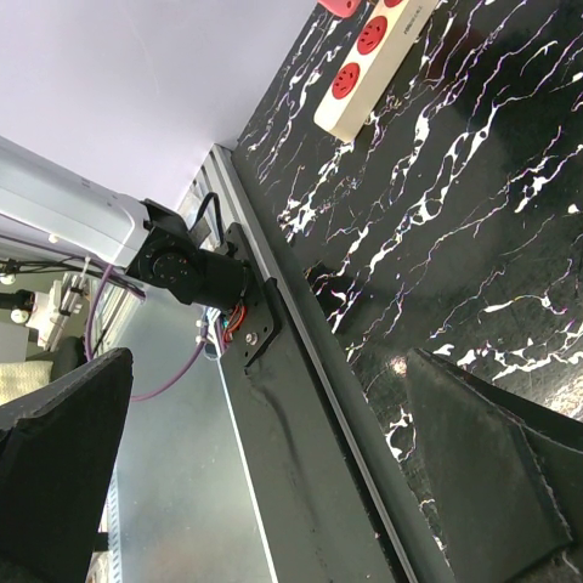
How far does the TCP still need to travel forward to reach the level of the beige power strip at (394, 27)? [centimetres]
37.4 centimeters
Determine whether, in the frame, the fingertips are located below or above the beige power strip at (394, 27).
below
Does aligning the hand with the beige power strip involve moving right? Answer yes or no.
yes
